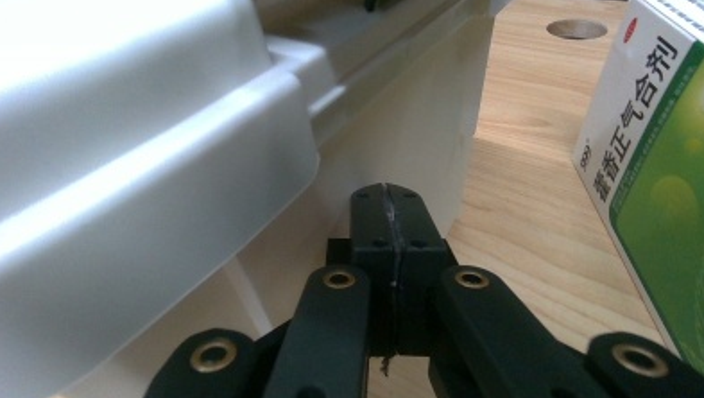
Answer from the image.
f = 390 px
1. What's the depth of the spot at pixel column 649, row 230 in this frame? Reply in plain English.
Roughly 15.9 centimetres.
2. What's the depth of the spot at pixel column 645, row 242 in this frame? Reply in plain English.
Roughly 16.2 centimetres.
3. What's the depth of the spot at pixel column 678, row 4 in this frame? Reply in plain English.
Roughly 15.4 centimetres.
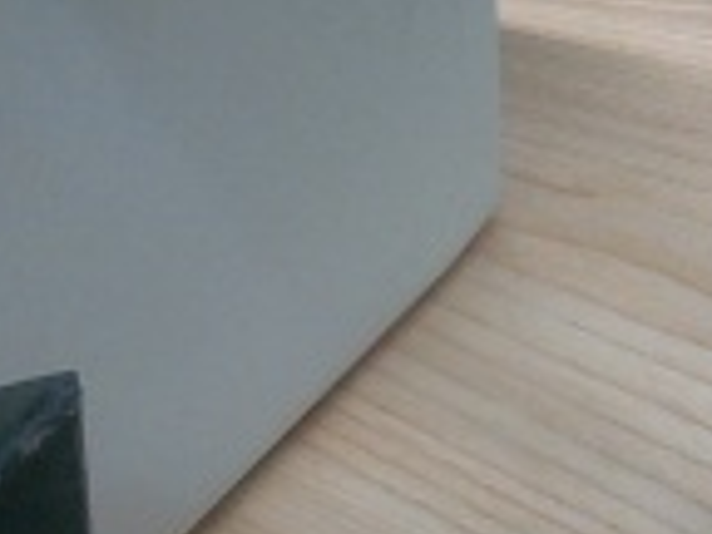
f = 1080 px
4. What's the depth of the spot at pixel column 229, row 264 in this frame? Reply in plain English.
Roughly 15.0 centimetres.
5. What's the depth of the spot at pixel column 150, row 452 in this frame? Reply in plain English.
Roughly 14.8 centimetres.
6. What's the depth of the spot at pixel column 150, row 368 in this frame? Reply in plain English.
Roughly 14.3 centimetres.
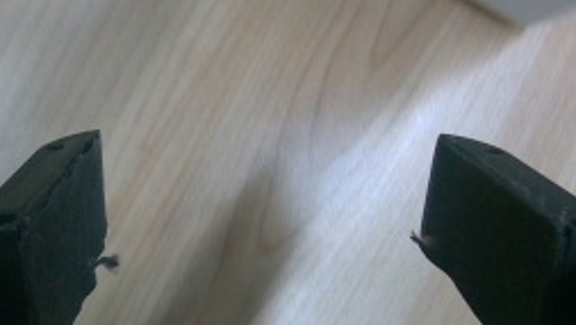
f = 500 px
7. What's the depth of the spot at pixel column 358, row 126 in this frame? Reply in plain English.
Roughly 15.5 centimetres.
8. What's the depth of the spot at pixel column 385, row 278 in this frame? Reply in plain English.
Roughly 15.2 centimetres.
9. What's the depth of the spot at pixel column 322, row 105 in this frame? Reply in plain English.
Roughly 15.3 centimetres.
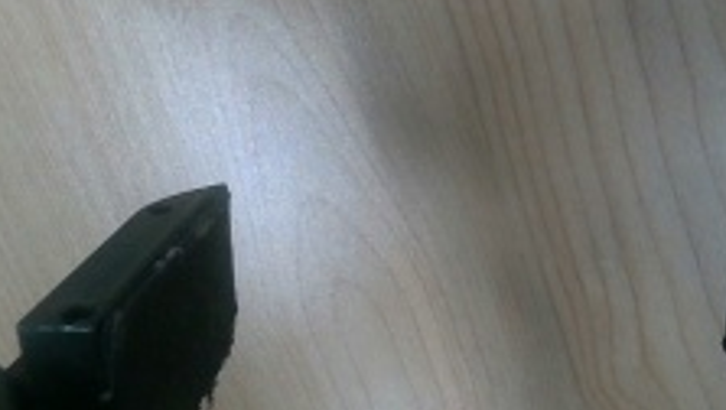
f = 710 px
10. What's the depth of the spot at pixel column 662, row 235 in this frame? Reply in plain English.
Roughly 16.2 centimetres.
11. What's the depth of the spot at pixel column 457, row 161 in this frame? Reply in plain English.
Roughly 16.4 centimetres.
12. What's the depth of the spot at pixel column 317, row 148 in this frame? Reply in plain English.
Roughly 16.8 centimetres.
